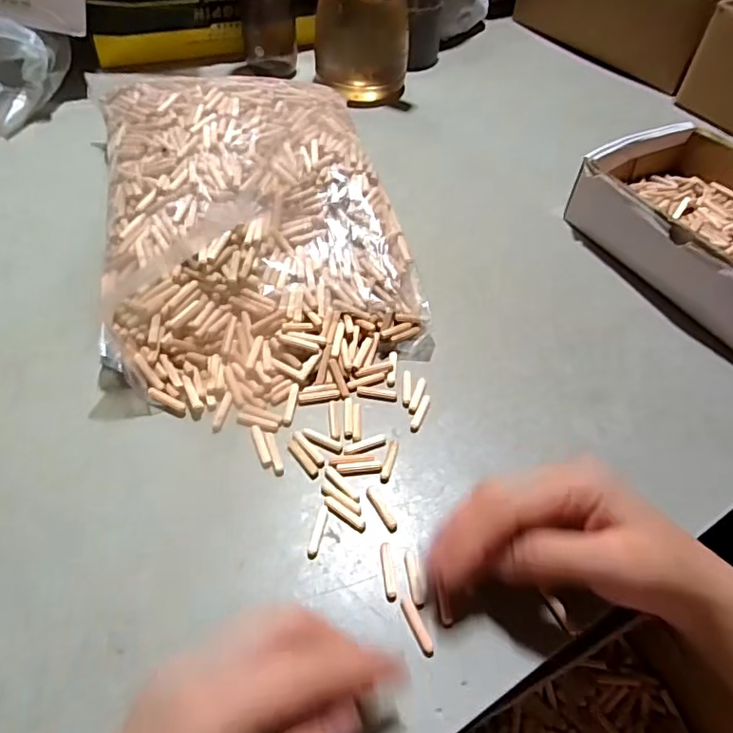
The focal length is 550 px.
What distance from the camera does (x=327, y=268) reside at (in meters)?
0.428

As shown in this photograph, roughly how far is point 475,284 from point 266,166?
206 millimetres

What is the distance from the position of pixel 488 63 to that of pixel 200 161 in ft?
1.751

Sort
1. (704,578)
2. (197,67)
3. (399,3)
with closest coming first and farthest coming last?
(704,578), (399,3), (197,67)

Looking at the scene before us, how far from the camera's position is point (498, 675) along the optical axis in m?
0.302

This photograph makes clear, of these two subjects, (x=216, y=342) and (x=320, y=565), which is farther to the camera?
(x=216, y=342)

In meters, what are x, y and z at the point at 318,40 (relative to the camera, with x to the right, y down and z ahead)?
(-0.058, -0.399, 0.643)

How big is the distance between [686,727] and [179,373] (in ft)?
1.366

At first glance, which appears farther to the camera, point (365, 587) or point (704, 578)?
point (365, 587)

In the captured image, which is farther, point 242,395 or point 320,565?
point 242,395

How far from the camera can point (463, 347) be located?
44.3 centimetres

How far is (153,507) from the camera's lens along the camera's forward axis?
13.88 inches

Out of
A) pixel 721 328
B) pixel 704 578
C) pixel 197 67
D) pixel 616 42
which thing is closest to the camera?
pixel 704 578

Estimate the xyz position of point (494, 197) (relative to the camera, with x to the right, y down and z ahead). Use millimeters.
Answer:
(138, -182, 575)

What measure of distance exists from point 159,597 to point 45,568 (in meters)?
0.070

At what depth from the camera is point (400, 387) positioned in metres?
0.407

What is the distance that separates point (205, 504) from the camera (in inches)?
13.97

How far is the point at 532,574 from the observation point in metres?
0.284

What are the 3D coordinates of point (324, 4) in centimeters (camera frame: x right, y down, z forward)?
(-4.9, -42.6, 61.4)

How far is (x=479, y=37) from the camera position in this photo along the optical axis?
831 mm

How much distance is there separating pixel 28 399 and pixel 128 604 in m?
0.170

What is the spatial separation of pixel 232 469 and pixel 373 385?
11.4 centimetres

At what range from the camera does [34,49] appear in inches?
21.84
